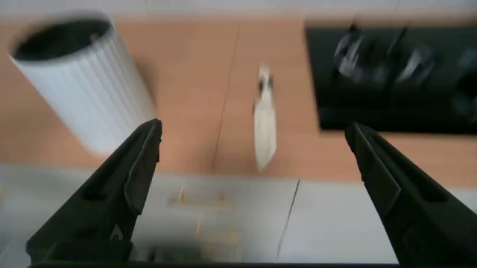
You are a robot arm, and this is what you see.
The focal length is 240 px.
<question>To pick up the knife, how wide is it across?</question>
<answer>roughly 0.04 meters</answer>
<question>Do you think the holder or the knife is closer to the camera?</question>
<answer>the holder</answer>
